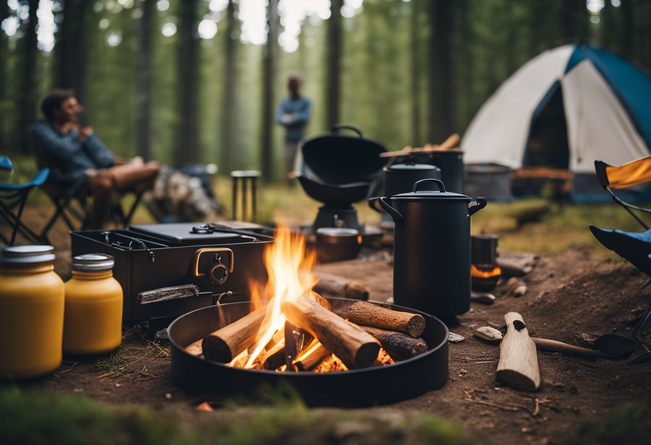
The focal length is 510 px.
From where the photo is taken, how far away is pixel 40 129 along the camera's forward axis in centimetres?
430

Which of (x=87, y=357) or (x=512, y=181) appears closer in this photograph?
(x=87, y=357)

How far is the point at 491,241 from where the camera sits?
3578 mm

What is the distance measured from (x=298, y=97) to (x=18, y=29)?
4.15 m

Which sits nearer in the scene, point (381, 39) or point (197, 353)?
point (197, 353)

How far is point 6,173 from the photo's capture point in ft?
18.3

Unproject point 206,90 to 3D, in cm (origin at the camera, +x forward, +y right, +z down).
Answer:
(2378, -555, -615)

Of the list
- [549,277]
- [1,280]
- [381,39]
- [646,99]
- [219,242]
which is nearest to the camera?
[1,280]

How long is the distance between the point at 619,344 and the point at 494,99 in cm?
676

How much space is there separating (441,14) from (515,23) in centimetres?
967

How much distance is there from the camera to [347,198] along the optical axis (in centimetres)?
407

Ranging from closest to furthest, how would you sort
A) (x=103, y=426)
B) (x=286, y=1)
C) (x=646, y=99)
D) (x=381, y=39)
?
(x=103, y=426) < (x=646, y=99) < (x=286, y=1) < (x=381, y=39)

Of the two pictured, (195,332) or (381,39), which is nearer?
(195,332)

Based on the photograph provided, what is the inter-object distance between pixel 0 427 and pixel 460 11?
15.5 m

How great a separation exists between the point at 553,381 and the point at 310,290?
1164 millimetres

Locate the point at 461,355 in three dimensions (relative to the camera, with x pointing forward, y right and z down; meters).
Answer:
(2.45, 0.65, 0.64)

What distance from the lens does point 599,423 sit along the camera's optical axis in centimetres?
159

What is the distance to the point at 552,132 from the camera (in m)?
9.09

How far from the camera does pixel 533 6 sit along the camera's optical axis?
14.9 metres

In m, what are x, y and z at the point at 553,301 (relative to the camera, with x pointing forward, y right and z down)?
(3.18, 1.42, 0.50)

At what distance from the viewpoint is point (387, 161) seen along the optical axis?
4.49 metres

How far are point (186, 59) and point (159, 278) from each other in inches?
414

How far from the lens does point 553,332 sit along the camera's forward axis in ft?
9.11
